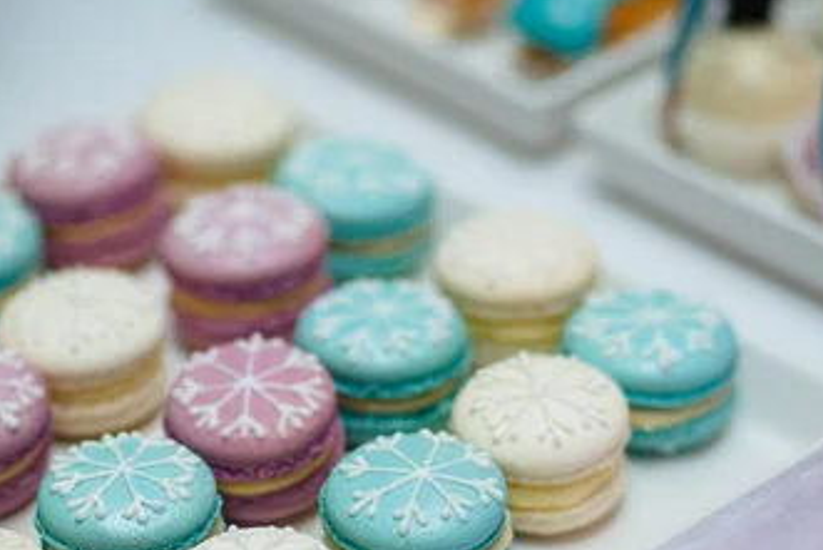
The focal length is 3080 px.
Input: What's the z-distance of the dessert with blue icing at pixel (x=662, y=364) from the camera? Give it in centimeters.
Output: 79.9cm
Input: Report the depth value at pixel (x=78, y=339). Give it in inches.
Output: 31.7in
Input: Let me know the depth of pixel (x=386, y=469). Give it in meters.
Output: 0.758m
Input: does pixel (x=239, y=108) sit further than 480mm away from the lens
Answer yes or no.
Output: yes
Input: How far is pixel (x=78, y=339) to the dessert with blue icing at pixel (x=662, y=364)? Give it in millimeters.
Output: 152mm
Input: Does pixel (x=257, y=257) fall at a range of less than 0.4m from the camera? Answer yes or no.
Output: no
